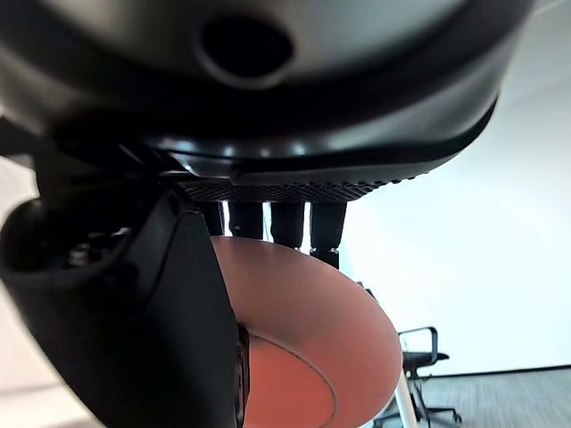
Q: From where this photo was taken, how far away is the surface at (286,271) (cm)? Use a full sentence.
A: The z-distance from the camera to the surface at (286,271) is 10.2cm.
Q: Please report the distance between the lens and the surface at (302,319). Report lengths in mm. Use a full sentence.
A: The distance from the camera to the surface at (302,319) is 96mm.
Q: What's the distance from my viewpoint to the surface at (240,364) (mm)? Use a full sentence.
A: Looking through the camera, the surface at (240,364) is about 79mm away.
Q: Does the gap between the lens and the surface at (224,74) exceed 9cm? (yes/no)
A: No
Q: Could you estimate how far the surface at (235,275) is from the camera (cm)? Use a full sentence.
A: The distance from the camera to the surface at (235,275) is 10.1cm.
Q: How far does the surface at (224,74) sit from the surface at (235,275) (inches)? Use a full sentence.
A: The segment joining the surface at (235,275) and the surface at (224,74) has a length of 2.8in.
